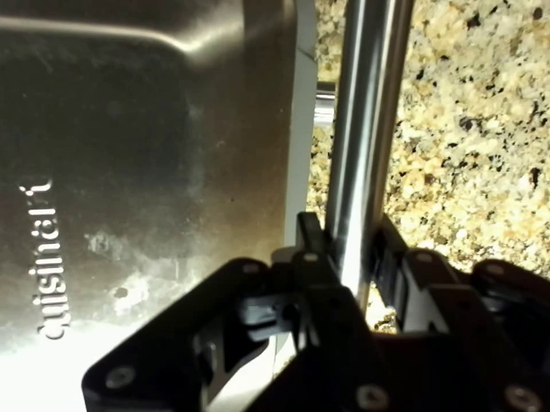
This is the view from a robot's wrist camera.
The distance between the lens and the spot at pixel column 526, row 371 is 0.08 m.
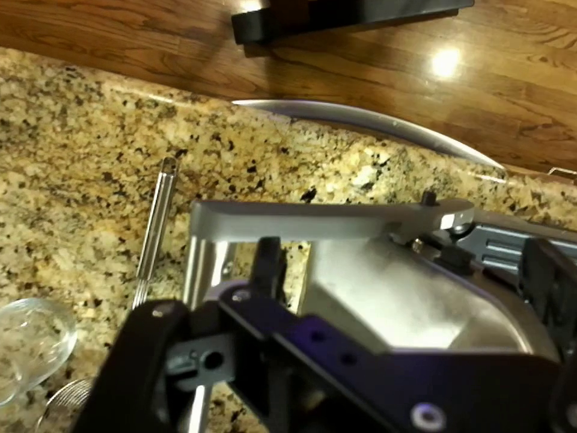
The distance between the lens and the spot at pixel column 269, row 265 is 0.13 m.
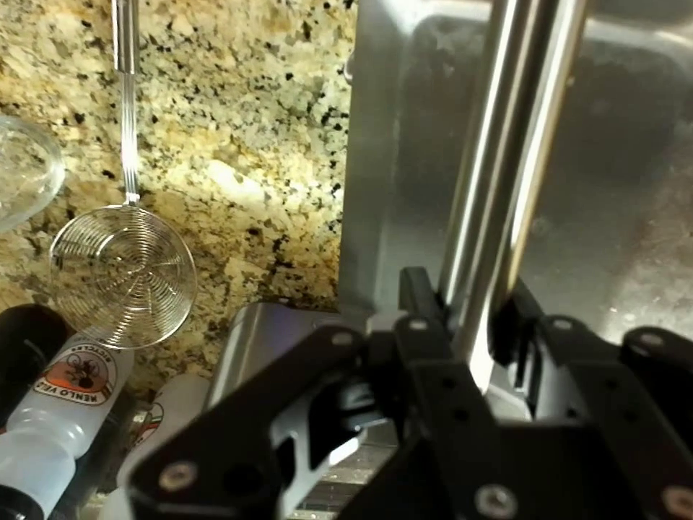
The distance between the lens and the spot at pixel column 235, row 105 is 0.47 m.
